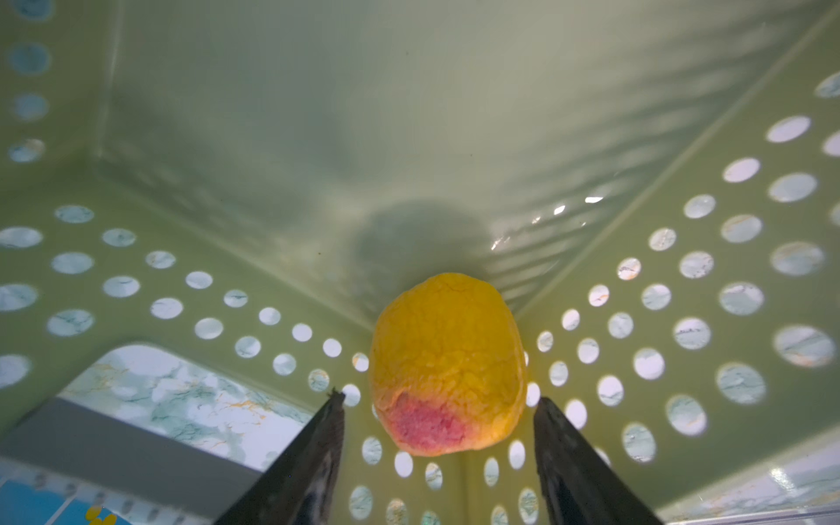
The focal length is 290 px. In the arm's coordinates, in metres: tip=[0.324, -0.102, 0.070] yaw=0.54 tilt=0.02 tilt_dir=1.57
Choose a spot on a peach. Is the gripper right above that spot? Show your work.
Peach: at (447, 364)
Where the gripper would land: (433, 380)
Gap right in the picture ≈ 0.005 m
Gap up in the picture ≈ 0.004 m
Picture right, in the arm's axes = (cos(yaw), sin(yaw)) = (cos(0.54), sin(0.54)) = (0.858, 0.514)
Picture up, in the arm's axes = (-sin(yaw), cos(yaw)) = (-0.514, 0.858)
Move = gap right · picture right + gap up · picture up = 0.005 · (0.858, 0.514) + 0.004 · (-0.514, 0.858) = (0.002, 0.006) m
Goal = tip + move = (0.324, -0.102) + (0.002, 0.006) = (0.326, -0.096) m
Distance to move = √(0.002² + 0.006²) = 0.006 m
Lined up (within 0.02 m)? 0.006 < 0.02, so yes
